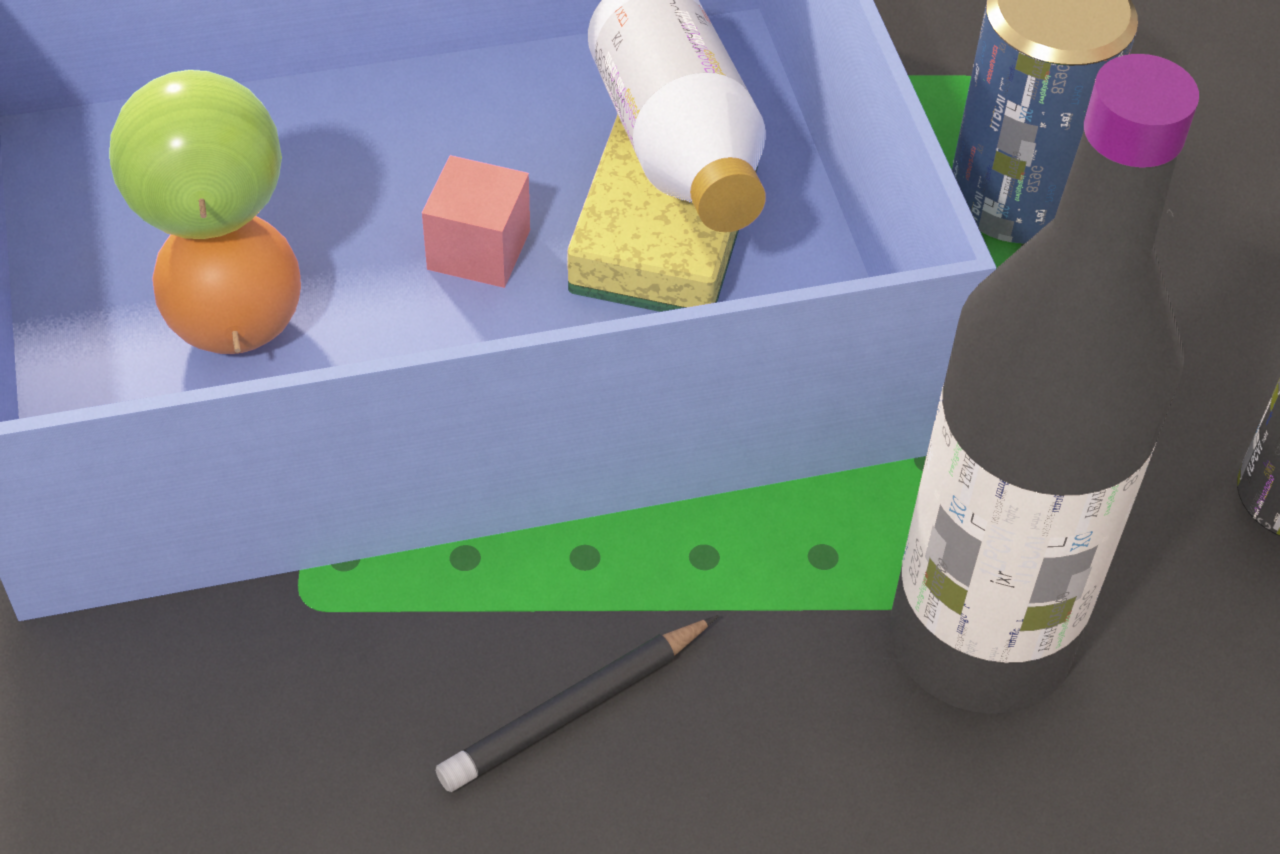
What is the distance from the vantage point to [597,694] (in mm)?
790

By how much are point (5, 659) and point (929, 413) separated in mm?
393

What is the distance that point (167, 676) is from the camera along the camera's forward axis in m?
0.80

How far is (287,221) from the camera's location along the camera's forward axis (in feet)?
3.11

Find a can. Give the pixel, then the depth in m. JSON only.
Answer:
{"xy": [1032, 106], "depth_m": 0.880}

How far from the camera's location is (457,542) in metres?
0.84

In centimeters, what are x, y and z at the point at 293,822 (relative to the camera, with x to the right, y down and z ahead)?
(-13.2, 15.1, 76.4)

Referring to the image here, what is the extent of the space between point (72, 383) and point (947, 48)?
471mm

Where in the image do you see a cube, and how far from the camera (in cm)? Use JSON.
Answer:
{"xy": [476, 221], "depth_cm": 89.9}

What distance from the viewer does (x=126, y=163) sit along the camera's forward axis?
2.665 feet

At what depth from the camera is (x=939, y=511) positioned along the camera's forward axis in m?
0.73

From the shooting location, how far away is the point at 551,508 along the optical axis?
84.1 centimetres

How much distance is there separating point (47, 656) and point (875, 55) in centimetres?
42.9

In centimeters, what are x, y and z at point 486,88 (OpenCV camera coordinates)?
(-7.7, -17.0, 100.6)

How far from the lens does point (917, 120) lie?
32.75 inches

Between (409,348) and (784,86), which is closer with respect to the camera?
(409,348)

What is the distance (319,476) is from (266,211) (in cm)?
21.2

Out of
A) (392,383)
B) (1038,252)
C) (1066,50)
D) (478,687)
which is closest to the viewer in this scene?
(1038,252)

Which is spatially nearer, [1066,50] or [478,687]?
[478,687]
